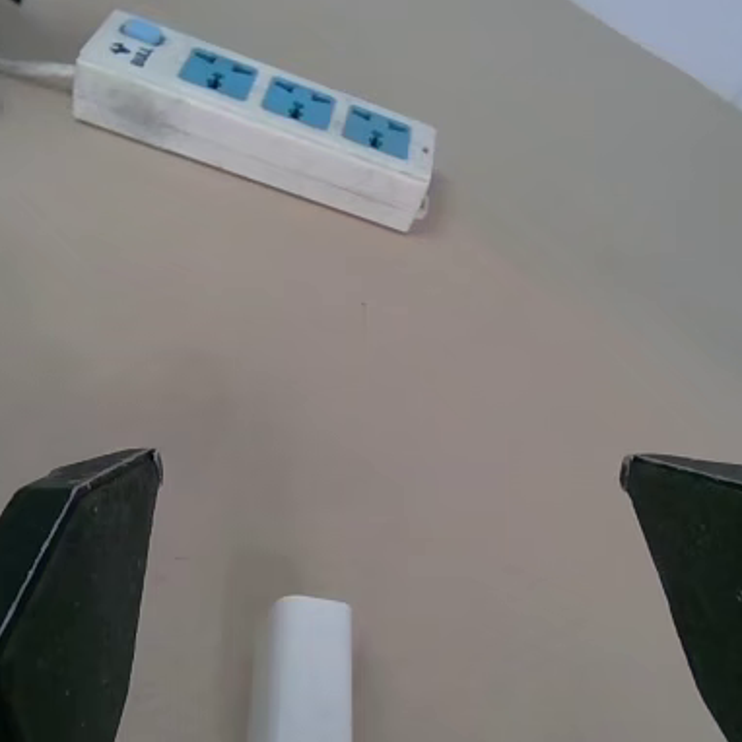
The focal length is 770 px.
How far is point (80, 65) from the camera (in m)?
0.325
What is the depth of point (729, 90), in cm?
70.0
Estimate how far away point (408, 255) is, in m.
0.372
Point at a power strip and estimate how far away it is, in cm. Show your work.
Location: (162, 88)
Endpoints: (78, 57), (430, 181)
Apparent size = sqrt((430 - 78)^2 + (181 - 57)^2) = 373 px
Real size ≈ 16.2 cm
Depth = focal length * real size / apparent size = 770 * 16.2 / 373 = 33.4 cm
